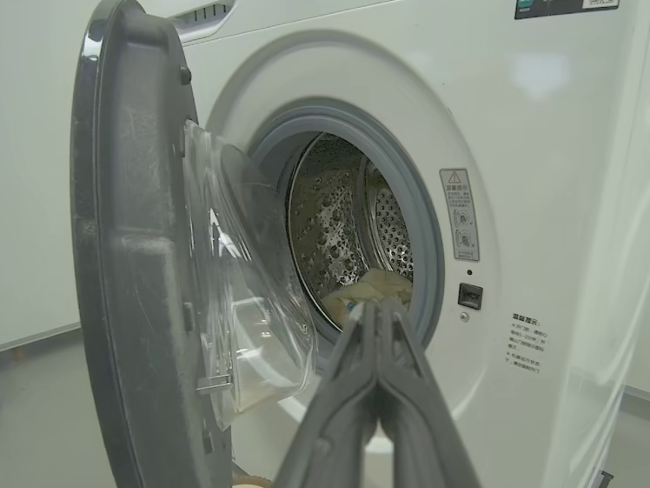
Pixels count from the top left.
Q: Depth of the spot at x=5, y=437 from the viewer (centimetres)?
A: 89.5
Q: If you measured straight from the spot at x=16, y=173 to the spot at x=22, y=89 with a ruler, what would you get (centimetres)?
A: 19.9
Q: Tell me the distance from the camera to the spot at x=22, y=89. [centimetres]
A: 108.3
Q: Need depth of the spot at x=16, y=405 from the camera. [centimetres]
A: 100.2
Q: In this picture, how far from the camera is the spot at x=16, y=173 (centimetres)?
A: 112.3
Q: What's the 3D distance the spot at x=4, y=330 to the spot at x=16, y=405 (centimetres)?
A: 26.6
